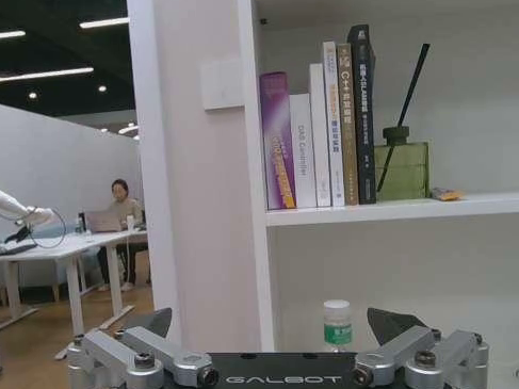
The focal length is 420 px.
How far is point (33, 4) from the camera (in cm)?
446.5
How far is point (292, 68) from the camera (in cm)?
78.9
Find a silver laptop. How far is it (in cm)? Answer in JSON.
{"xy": [99, 220], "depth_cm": 391.7}
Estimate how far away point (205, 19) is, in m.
0.807
